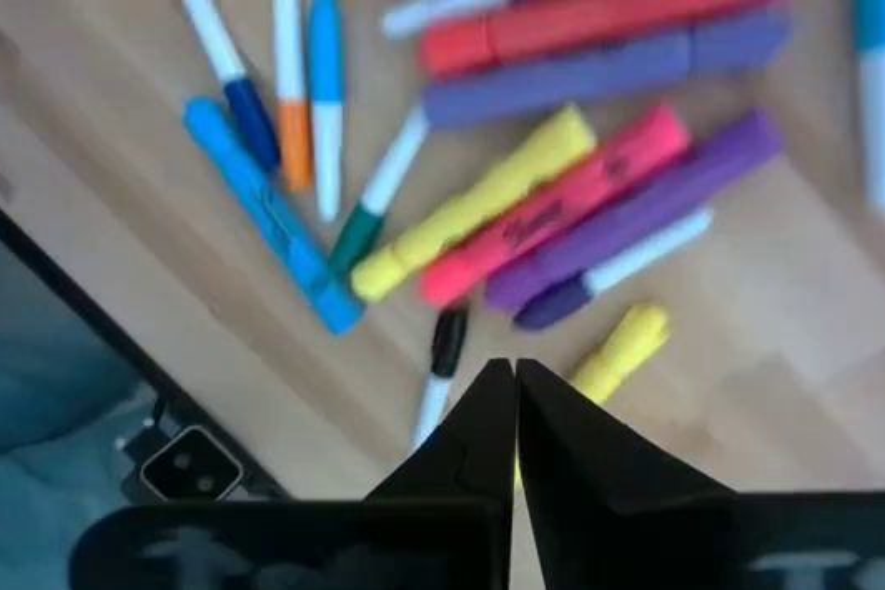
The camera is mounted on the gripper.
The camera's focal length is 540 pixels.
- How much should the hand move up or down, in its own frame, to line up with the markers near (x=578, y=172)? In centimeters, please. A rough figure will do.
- 3cm up
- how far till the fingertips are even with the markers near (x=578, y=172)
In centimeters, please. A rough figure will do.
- 10cm
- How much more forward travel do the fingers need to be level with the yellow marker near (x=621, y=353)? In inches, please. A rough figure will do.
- 4in
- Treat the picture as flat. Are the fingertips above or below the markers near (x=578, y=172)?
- below
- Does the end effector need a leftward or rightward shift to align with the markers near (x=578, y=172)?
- right
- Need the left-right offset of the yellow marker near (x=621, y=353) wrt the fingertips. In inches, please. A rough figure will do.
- 2in to the right
